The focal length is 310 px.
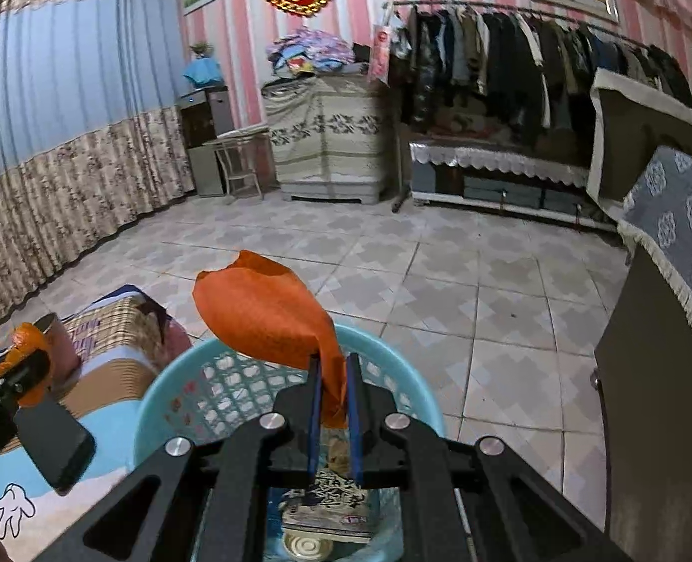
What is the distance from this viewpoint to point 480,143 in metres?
1.689

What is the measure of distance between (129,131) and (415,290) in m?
2.637

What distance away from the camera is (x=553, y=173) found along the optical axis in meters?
1.441

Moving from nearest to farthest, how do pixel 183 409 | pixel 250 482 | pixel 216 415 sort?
pixel 250 482, pixel 183 409, pixel 216 415

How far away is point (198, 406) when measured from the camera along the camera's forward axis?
0.265 m

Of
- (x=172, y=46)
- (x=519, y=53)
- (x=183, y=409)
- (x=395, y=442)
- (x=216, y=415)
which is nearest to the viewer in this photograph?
(x=395, y=442)

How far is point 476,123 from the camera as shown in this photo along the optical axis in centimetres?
177.0

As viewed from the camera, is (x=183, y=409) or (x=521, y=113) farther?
(x=521, y=113)

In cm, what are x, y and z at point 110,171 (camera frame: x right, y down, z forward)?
(-197.2, -93.4, 190.6)

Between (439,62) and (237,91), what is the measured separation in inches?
73.41

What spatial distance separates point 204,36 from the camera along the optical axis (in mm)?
2001

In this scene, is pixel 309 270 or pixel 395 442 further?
pixel 309 270

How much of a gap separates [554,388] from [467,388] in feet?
0.933

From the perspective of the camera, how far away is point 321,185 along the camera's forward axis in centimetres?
201.3

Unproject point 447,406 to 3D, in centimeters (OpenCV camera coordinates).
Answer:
(27.1, 33.1, 73.6)

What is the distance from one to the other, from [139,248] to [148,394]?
81.42 inches

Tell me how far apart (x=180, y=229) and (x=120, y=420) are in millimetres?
2083

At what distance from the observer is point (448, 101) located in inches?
65.77

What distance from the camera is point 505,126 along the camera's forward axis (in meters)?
1.667

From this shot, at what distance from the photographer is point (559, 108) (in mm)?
1124

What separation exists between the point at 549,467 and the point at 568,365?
372mm

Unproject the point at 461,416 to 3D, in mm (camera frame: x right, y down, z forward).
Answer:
(303, 349, 703)
